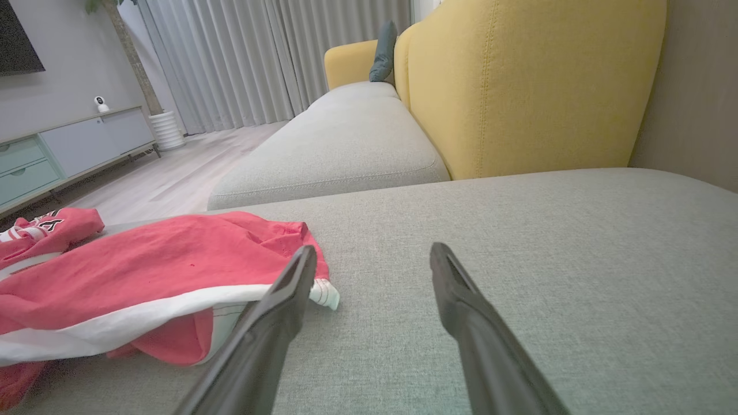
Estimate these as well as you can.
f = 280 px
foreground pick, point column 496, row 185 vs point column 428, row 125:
point column 496, row 185
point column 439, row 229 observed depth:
1 ft
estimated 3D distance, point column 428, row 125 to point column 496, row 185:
2 ft
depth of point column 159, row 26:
10 ft
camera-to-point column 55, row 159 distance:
6 ft
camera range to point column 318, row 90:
12 ft
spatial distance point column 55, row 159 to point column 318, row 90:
8 ft
